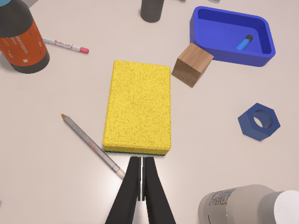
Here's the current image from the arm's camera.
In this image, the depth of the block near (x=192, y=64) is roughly 253mm.
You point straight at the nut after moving 155mm to the right and 5mm up.
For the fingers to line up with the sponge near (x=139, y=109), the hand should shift 4mm to the left.
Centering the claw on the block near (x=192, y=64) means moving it 61mm to the right and 71mm up.
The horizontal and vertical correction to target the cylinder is 15mm to the right and 149mm up.
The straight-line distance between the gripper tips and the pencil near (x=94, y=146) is 74mm.
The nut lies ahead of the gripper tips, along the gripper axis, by 97mm.
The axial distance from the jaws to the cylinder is 179mm.
